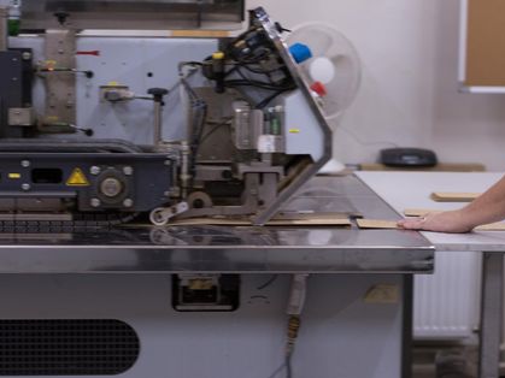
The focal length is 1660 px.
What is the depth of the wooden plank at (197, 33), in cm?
420.7
